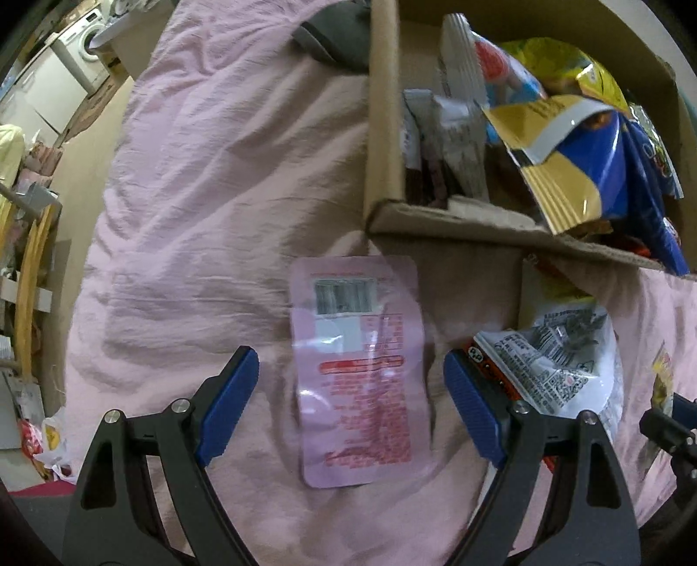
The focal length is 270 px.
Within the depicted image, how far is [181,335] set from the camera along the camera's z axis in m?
0.114

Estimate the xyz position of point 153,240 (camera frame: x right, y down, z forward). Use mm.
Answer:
(-109, -21, 118)

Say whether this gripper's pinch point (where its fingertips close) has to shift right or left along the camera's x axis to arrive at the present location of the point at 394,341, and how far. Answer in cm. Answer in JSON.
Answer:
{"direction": "right", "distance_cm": 2.1}

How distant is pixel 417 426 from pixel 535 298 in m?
0.087

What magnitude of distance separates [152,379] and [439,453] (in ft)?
0.496

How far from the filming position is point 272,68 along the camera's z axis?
0.162 metres

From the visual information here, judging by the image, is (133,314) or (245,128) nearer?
(133,314)

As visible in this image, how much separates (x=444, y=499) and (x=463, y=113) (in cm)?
19.1

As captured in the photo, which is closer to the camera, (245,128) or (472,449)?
(472,449)

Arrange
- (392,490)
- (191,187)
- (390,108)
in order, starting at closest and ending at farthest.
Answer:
(390,108) < (392,490) < (191,187)

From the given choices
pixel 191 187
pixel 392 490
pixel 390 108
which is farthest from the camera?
pixel 191 187

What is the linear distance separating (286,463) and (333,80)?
0.800 ft

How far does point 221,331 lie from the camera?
0.385 feet

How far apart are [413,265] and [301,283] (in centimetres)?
5.4

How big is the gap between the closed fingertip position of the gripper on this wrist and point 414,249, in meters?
0.059

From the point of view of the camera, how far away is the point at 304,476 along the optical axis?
0.102 meters

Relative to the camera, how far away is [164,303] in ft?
0.376

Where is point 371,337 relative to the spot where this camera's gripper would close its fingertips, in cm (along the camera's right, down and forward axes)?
(1.0, -0.9, -1.2)

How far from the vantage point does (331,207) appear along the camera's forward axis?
5.22 inches

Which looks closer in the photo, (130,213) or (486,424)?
(486,424)

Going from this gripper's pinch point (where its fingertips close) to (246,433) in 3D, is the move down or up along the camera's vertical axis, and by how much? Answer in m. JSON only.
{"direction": "down", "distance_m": 0.040}

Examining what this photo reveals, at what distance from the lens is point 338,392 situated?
11.3 centimetres

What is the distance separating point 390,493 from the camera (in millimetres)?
99

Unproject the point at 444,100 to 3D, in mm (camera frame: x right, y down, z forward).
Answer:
(46, -87, 104)

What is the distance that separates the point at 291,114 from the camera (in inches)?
5.96

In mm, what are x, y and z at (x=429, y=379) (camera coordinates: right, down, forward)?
(37, 47, 116)

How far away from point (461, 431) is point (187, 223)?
178 millimetres
